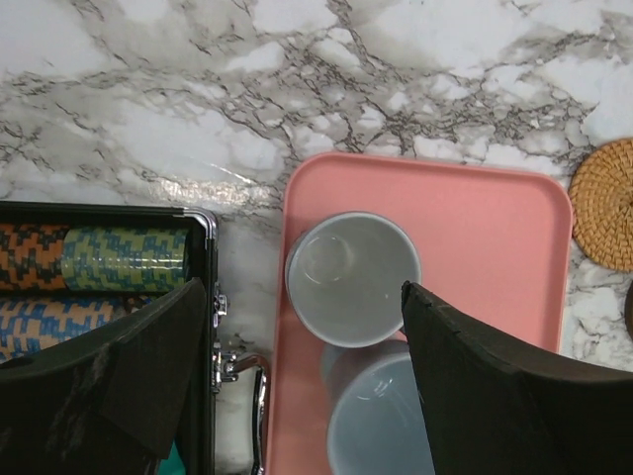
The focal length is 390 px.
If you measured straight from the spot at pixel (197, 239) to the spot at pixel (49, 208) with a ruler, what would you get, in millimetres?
It's about 85 millimetres.
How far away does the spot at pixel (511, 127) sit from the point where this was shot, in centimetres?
Approximately 29.7 centimetres.
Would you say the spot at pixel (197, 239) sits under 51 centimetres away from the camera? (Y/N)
Y.
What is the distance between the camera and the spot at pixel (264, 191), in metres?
About 0.274 metres.
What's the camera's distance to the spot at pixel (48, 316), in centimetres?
I'd say 21.9 centimetres.
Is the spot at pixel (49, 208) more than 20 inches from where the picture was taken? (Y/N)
N.
